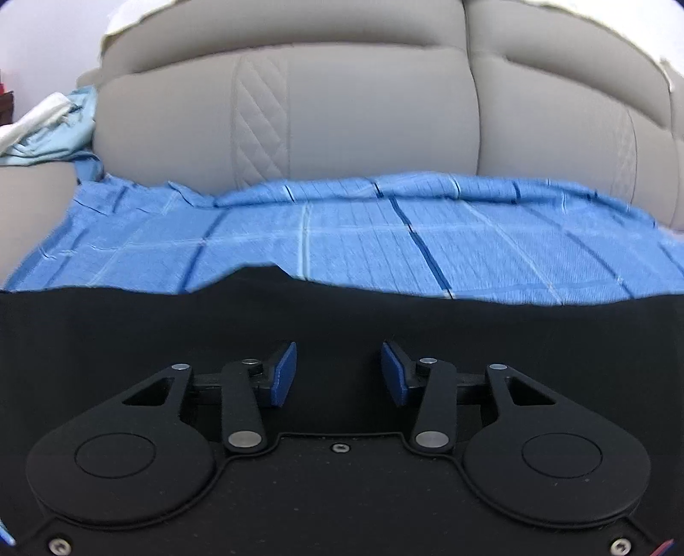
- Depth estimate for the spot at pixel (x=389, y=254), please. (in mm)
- 271 millimetres
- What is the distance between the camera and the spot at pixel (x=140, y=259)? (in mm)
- 277 millimetres
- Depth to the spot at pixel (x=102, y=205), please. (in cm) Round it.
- 38 centimetres
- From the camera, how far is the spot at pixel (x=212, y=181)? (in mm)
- 427 millimetres
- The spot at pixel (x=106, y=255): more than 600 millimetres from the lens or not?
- No
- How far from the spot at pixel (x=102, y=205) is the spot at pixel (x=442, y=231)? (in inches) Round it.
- 19 inches
